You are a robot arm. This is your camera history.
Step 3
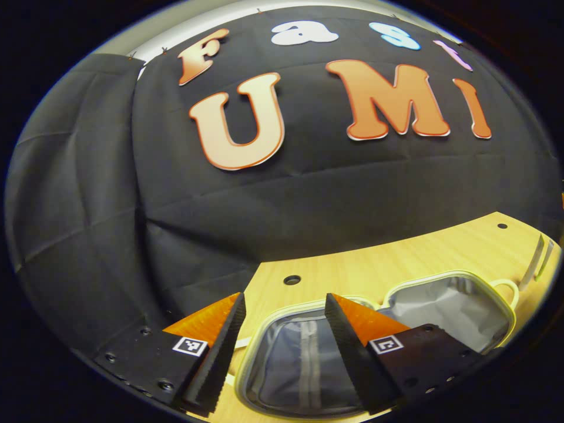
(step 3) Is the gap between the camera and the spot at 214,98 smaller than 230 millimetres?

no

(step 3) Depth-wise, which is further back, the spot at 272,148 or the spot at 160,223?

the spot at 160,223

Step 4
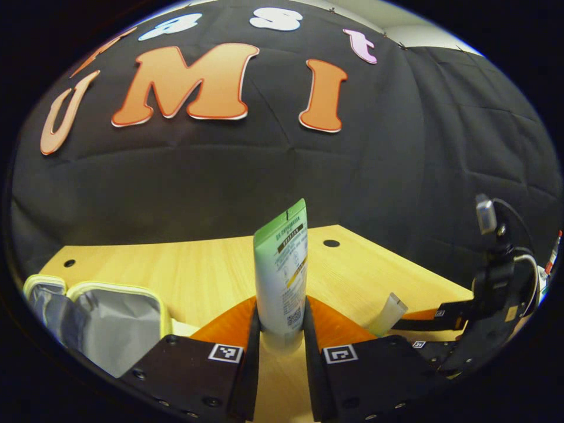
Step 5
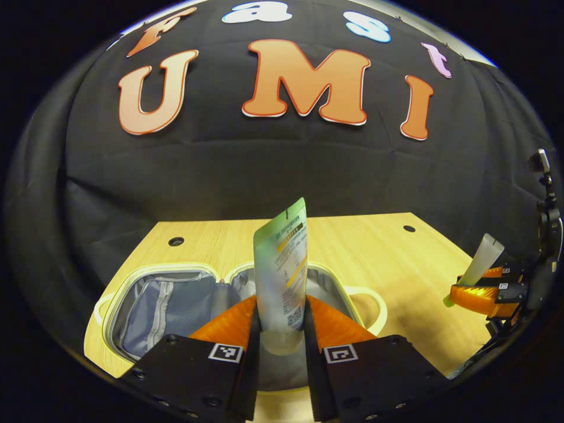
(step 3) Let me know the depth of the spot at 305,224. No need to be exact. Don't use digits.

five hundred ninety-five millimetres

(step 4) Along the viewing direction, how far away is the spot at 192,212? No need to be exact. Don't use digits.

four hundred eighty-four millimetres

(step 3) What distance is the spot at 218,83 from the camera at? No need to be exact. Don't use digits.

four hundred seventy-three millimetres

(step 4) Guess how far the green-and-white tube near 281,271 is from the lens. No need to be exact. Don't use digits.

ninety-one millimetres

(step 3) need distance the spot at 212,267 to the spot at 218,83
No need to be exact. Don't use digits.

seven hundred eighty millimetres

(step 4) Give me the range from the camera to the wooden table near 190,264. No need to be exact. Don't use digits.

four hundred five millimetres

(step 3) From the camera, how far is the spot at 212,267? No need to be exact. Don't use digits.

six hundred sixty-seven millimetres

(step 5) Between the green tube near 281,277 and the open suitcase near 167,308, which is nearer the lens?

the green tube

